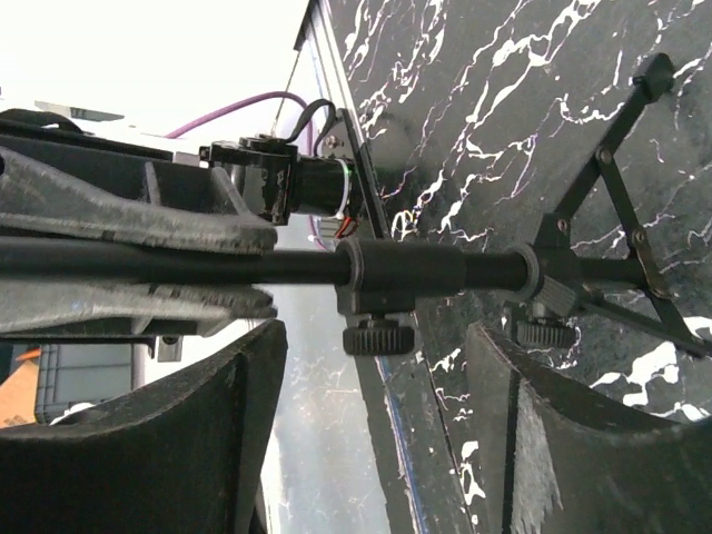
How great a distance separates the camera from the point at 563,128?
0.267m

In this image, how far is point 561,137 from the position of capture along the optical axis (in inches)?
10.56

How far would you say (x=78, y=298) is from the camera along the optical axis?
4.98 inches

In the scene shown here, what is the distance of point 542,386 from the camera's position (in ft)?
0.281

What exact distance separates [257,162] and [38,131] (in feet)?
0.931

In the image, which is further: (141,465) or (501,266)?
(501,266)

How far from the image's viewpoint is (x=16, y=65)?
26.35 inches

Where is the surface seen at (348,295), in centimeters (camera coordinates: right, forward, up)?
(-0.2, 14.0, -0.8)

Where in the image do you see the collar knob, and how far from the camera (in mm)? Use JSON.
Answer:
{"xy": [378, 333], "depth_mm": 139}

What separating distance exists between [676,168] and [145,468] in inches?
9.23

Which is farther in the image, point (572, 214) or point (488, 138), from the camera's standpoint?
point (488, 138)

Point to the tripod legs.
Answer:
(617, 211)

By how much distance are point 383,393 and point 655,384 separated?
0.274 m

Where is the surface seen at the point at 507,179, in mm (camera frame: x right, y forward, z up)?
(100, 309, 57)

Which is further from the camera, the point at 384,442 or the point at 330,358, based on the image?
the point at 330,358

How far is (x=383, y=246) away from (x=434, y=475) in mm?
292

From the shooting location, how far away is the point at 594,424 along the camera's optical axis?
6.4cm

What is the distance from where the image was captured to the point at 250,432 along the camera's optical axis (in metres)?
0.110

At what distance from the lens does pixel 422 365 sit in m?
0.395
